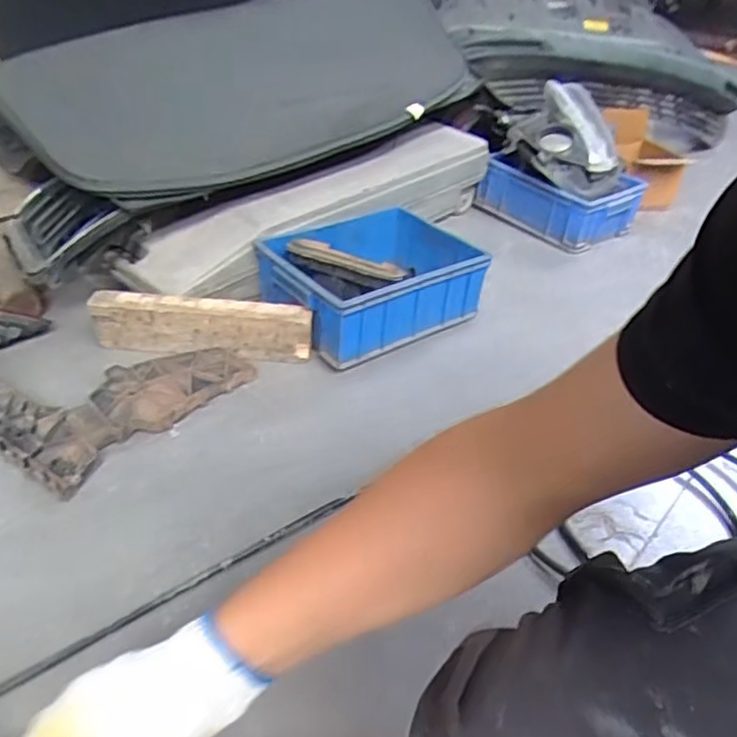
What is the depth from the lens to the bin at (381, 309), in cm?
122.0
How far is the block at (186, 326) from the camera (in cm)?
109.8
